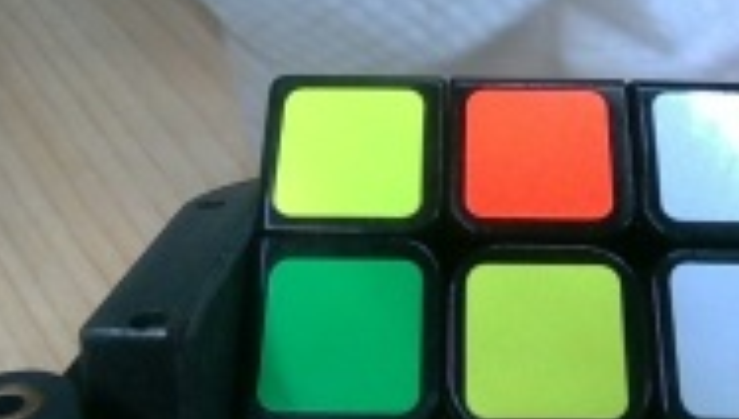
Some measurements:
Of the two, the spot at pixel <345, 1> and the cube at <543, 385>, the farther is the spot at pixel <345, 1>.
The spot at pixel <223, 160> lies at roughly 7.5 inches from the camera.
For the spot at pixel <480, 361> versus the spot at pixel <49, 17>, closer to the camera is the spot at pixel <480, 361>.
